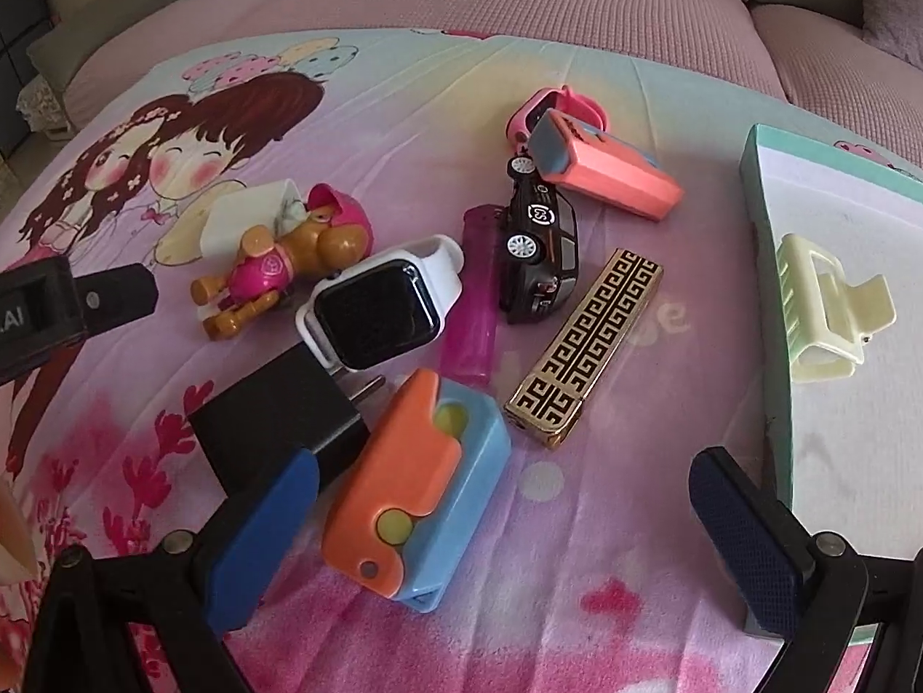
<question>In the camera's frame, what displacement brings the gold-patterned lighter near (587, 342) to where the orange-and-blue folding toy near (412, 488) is? Give left/right, up/down and forward/back. Measure in millimeters.</question>
<answer>54 millimeters left / 40 millimeters down / 30 millimeters back.</answer>
<question>Does the gold-patterned lighter near (587, 342) measure narrower than 40 millimeters?</question>
<answer>Yes.</answer>
<question>Could you work out how the white smartwatch near (380, 309) must move to reach the orange-and-blue folding toy near (412, 488), in terms of the camera's left/right, up/down and forward/back? Measure in millimeters.</question>
<answer>13 millimeters right / 51 millimeters down / 18 millimeters back.</answer>
<question>Hey, the place where the orange-and-blue folding toy near (412, 488) is: how would the teal-rimmed tray near (776, 349) have to move to get there, in the camera's left/right, up/down and forward/back? Measure in millimeters.</question>
<answer>122 millimeters left / 37 millimeters down / 16 millimeters back.</answer>
<question>Vertical direction only, in the image: which way is the orange-and-blue folding toy near (412, 488) from the black toy car near (540, 240), up or down?</question>
<answer>Down.</answer>
<question>Given that the black toy car near (540, 240) won't move, must the black charger near (274, 422) go left or right to reach it?</question>
<answer>Right.</answer>
<question>Picture-wise, does getting the white smartwatch near (380, 309) to the black charger near (274, 422) require moving it down or up?</question>
<answer>Down.</answer>
